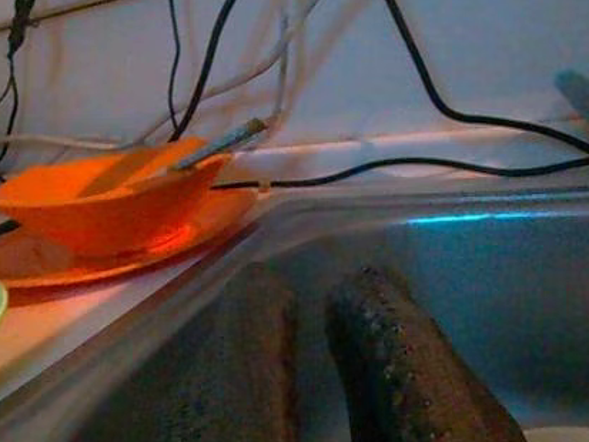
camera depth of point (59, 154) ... 648mm.
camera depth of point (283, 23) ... 488mm.
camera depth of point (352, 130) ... 518mm.
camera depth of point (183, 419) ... 63mm.
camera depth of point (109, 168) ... 501mm.
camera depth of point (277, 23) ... 496mm.
